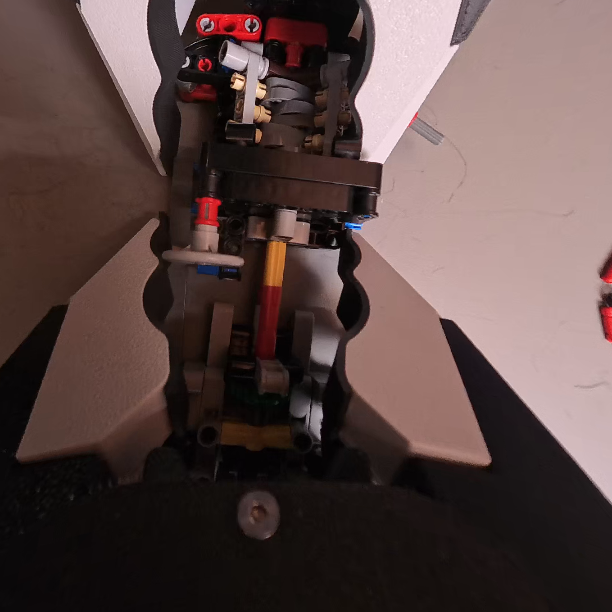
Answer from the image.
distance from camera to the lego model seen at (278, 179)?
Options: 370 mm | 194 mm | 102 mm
102 mm
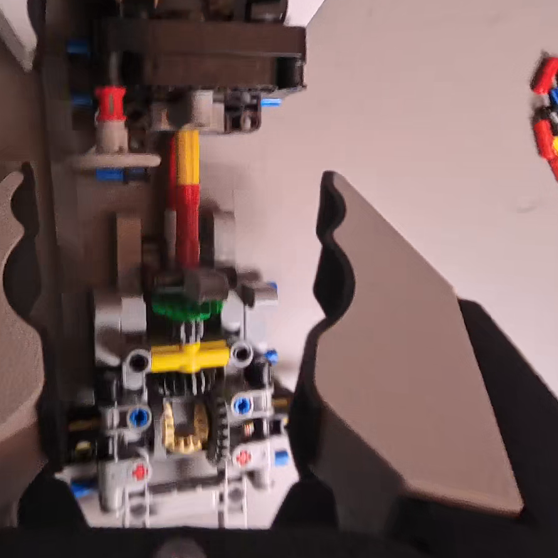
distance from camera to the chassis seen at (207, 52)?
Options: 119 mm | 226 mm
119 mm
